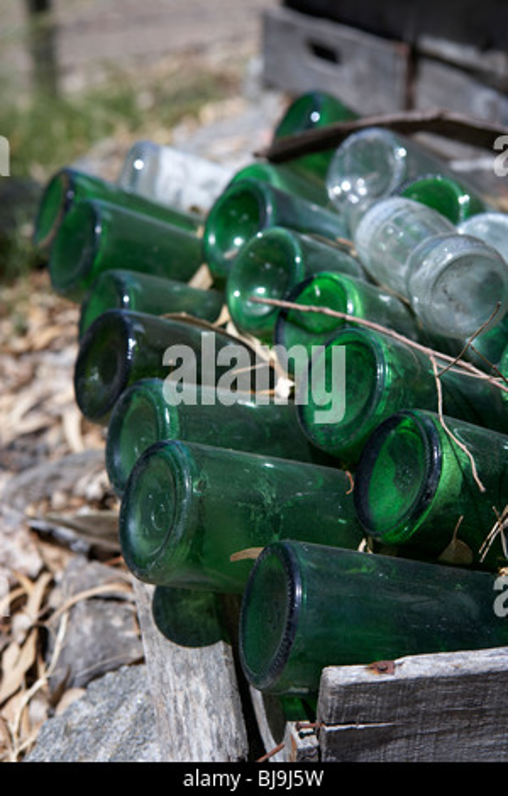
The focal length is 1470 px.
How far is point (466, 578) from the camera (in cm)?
78.0
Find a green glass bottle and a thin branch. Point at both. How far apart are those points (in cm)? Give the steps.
Green glass bottle: at (224, 512), depth ≈ 78.9 cm
Thin branch: at (447, 429), depth ≈ 77.5 cm
Difference in the image plane ≈ 12.6 cm
Depth difference = 78.9 - 77.5 = 1.4 cm
Total distance = √(difference in the image plane² + depth difference²) = √(12.6² + 1.4²) = 12.7 cm
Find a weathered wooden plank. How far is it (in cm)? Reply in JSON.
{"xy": [192, 685], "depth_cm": 84.3}
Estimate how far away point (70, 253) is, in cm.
109.4
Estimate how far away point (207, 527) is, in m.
0.782
